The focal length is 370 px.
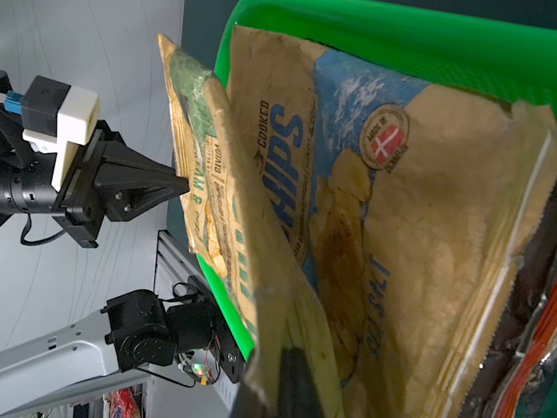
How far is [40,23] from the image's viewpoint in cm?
63.1

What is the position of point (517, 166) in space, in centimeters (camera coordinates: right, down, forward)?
(8.3, -1.5, 13.2)

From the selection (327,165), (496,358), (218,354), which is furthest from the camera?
(218,354)

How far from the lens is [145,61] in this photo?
2.403 ft

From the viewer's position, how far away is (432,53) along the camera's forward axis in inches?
7.26

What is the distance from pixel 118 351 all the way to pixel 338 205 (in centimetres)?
40.2

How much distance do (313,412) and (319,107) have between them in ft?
0.56

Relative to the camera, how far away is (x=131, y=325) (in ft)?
1.63

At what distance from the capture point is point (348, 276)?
208 millimetres

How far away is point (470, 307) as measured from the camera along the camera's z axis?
150 mm

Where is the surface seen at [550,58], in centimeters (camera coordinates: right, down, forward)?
(10.1, -5.3, 13.7)

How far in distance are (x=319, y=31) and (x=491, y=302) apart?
0.20m

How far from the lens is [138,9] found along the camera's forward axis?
2.301ft

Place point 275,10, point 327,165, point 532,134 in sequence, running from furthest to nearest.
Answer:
point 275,10 > point 327,165 > point 532,134

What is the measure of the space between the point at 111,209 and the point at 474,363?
0.32 metres

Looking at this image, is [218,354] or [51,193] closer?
[51,193]

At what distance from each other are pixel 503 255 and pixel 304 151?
0.13m

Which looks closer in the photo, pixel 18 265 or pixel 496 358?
pixel 496 358

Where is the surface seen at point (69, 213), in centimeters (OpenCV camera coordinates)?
(-18.8, 0.2, 33.6)

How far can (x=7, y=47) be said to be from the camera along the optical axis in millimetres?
617

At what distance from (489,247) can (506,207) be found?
0.050ft

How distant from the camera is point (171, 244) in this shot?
2.518 feet
